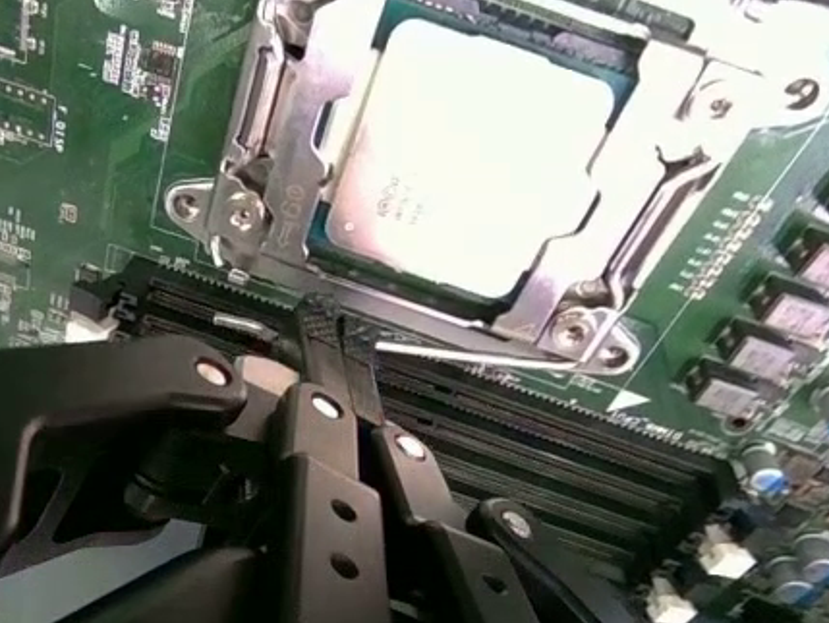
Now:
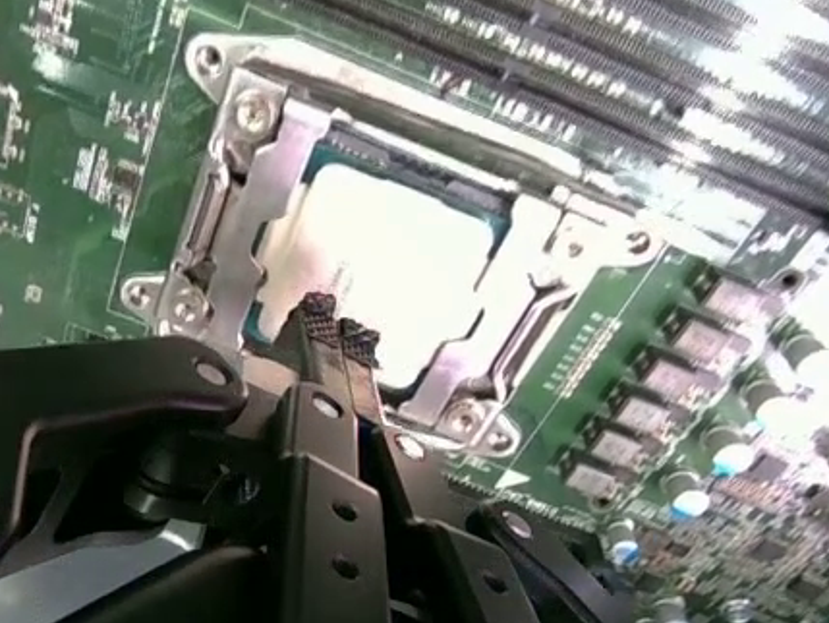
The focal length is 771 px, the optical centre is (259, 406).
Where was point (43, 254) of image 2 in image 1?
[75, 165]
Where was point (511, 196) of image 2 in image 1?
[637, 45]
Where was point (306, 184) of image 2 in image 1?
[378, 50]
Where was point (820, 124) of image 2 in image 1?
out of view
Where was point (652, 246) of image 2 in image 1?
[820, 97]
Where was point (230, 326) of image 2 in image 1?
[293, 234]
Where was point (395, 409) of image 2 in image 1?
[488, 324]
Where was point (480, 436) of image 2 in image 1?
[590, 351]
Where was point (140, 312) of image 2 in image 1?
[188, 226]
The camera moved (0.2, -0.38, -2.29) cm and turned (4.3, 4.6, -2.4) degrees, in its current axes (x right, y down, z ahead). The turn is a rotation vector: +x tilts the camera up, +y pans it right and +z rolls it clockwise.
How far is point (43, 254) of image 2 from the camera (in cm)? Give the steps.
In image 1: (75, 165)
Lens distortion: small
With the camera's turn undone = (75, 165) rotated by (-4.3, -4.6, 2.4) degrees = (22, 214)
Shift in y = 214 - 254 = -40 px
Pixels from centre = 214 - 406 = -192 px
Depth = (focal length * move down - pixels from centre * move ahead) / shift = (771 * (-0.38) - (-192) * (-2.29)) / (-40) = (-292.98 - 439.68) / (-40) = -732.66 / (-40) = 18.3 cm
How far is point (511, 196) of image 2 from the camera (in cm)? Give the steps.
In image 1: (637, 45)
Lens distortion: small
With the camera's turn undone = (637, 45) rotated by (-4.3, -4.6, 2.4) degrees = (566, 138)
Shift in y = 138 - 196 = -58 px
Pixels from centre = 138 - 406 = -268 px
Depth = (focal length * move down - pixels from centre * move ahead) / shift = (771 * (-0.38) - (-268) * (-2.29)) / (-58) = (-292.98 - 613.72) / (-58) = -906.7 / (-58) = 15.6 cm
